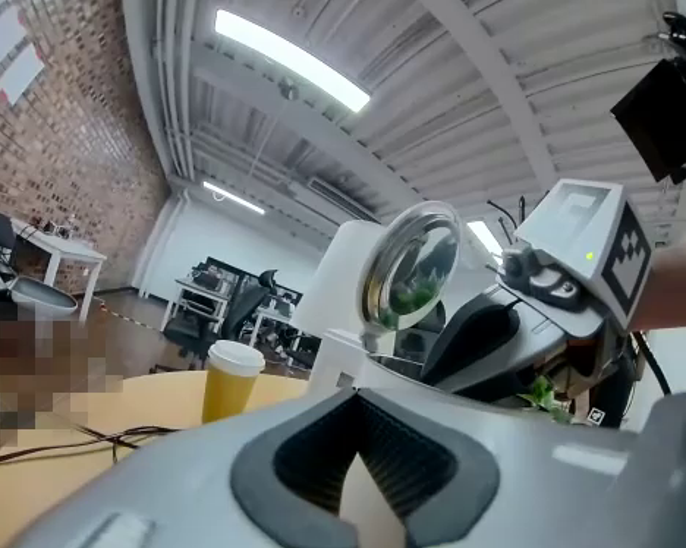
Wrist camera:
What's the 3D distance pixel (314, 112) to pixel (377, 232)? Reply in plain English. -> Estimated: 2.53 m.
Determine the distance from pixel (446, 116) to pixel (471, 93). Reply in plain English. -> Just about 0.34 m.
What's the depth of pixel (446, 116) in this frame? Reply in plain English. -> It's about 1.73 m away.
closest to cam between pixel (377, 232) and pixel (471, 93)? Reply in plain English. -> Pixel (377, 232) is closer to the camera.
